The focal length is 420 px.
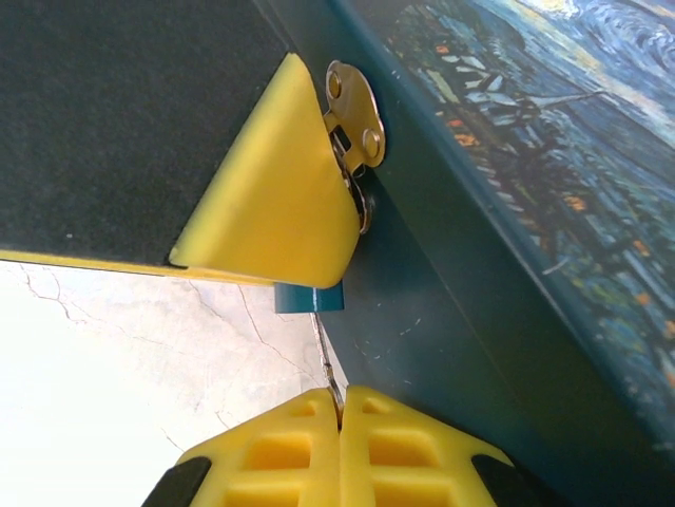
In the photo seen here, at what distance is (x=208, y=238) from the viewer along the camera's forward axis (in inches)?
2.08

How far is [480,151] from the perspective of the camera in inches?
2.43

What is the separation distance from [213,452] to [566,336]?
0.054 metres

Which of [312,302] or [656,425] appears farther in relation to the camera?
[312,302]

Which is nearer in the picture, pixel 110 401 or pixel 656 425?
pixel 656 425

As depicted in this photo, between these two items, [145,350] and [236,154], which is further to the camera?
[145,350]

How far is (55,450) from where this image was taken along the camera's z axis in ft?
0.515

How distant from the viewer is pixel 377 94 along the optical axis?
7.4cm

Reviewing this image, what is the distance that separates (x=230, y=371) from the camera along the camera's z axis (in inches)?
6.45

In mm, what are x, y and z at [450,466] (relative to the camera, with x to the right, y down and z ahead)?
(18, 31, 61)

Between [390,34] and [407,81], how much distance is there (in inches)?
0.58

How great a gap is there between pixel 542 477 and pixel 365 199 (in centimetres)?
5.8

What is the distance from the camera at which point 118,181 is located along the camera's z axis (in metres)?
0.048

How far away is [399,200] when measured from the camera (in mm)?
76

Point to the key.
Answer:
[325,354]

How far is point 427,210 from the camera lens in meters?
0.069

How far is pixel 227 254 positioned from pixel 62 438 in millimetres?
154

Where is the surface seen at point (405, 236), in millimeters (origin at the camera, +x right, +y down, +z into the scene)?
(14, -4, 79)
